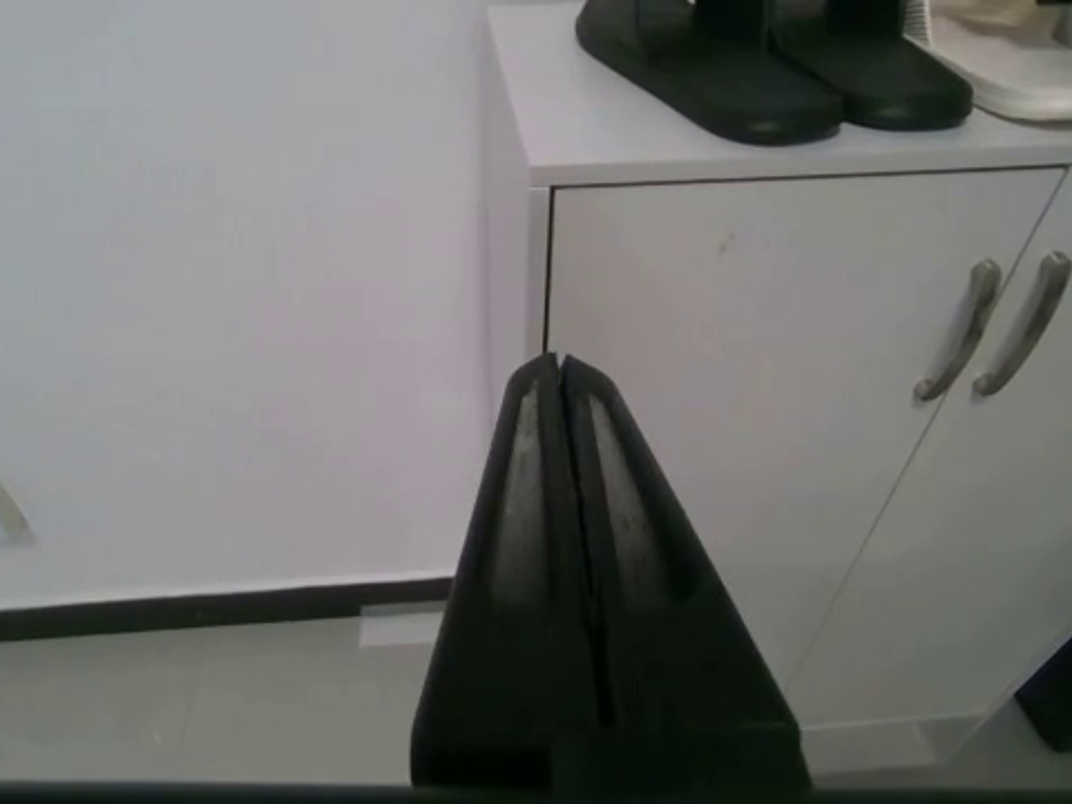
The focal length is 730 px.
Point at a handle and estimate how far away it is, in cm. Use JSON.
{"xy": [1055, 269], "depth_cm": 39.8}
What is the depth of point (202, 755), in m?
0.920
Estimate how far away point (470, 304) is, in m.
0.724
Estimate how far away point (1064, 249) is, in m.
0.402
